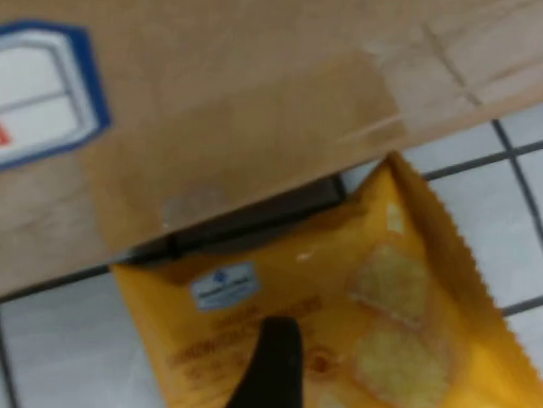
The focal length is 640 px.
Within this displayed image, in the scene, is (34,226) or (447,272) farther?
(447,272)

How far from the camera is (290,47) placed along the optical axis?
0.074 meters

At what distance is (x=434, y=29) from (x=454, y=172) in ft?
0.322

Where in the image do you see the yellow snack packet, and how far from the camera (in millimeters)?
(356, 333), 141 millimeters

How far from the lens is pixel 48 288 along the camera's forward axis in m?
0.163

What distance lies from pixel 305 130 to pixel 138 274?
65 millimetres

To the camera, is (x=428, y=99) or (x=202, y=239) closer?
(x=428, y=99)

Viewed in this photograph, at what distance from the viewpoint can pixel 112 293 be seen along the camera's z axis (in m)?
0.163

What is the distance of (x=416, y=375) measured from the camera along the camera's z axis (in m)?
0.142

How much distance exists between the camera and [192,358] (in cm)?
13.8

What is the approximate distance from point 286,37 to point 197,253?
102 mm

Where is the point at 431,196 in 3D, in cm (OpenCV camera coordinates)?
(3.8, -0.2, 15.5)

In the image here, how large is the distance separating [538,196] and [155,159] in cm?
12.6

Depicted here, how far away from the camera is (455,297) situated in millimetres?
151

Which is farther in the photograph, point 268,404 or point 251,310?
point 251,310

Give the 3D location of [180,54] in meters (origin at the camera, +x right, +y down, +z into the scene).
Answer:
(-0.009, -0.015, 0.066)

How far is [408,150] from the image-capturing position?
0.589ft

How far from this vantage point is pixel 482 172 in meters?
0.179
